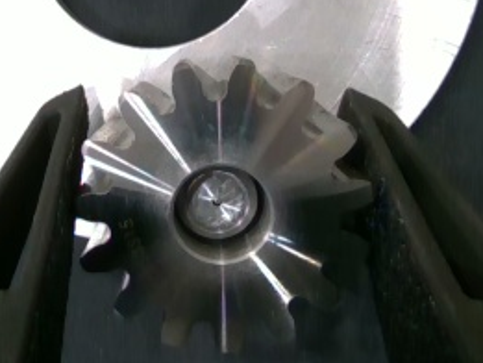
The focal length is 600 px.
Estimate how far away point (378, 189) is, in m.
0.10
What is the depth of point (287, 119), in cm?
10.1
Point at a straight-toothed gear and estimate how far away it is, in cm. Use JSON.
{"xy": [224, 199], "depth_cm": 10.4}
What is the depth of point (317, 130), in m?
0.10
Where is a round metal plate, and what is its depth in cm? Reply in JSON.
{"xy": [352, 21], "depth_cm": 12.2}
